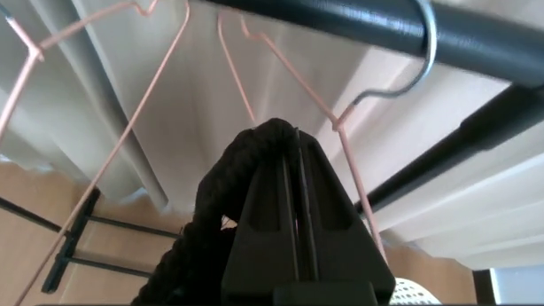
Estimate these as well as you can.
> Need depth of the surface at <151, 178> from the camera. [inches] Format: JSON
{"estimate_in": 36.7}
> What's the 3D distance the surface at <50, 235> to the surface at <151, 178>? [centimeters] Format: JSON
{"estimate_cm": 59.0}
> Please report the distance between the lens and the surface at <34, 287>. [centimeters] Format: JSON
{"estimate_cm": 103.8}
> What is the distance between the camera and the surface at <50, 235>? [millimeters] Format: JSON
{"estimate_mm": 1129}
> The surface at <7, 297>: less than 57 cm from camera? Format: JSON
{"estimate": false}
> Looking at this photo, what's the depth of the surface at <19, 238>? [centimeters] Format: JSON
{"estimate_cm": 110.9}
